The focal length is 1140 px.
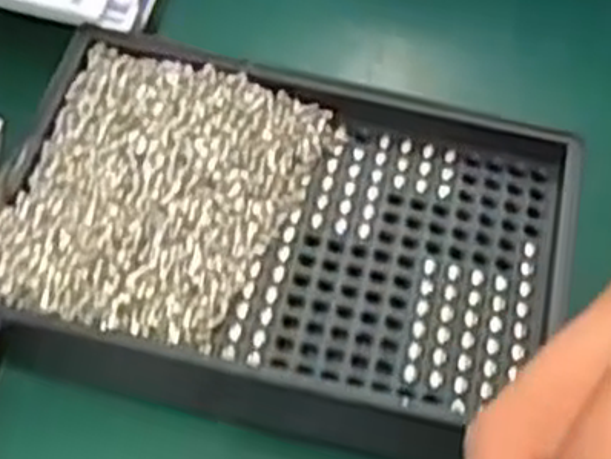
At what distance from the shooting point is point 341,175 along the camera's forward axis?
293 mm

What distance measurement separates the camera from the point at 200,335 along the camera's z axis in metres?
0.263

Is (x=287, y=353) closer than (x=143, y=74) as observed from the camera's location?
Yes

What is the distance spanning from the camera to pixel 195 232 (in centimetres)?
27.4

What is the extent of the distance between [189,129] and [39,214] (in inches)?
1.68

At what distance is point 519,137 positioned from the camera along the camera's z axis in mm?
297

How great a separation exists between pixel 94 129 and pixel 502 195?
105mm

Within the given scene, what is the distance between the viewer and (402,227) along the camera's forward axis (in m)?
0.286

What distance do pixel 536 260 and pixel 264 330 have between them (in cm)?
7.1

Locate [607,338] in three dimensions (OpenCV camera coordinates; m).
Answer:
(0.053, 0.019, 0.203)

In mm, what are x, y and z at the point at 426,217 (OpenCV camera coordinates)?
(30, -3, 288)

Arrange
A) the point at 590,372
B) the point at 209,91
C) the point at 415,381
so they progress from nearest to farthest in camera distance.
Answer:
the point at 590,372 → the point at 415,381 → the point at 209,91

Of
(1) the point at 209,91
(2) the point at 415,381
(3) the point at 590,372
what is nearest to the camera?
(3) the point at 590,372

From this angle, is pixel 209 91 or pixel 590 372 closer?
pixel 590 372

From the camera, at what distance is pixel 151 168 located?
278mm

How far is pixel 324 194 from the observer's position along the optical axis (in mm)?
289

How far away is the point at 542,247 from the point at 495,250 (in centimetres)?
1.2

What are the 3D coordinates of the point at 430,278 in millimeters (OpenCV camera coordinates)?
(30, 12, 278)

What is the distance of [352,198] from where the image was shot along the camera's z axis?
289 mm

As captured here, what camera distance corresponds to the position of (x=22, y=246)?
26.6cm

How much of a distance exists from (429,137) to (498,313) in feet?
0.176
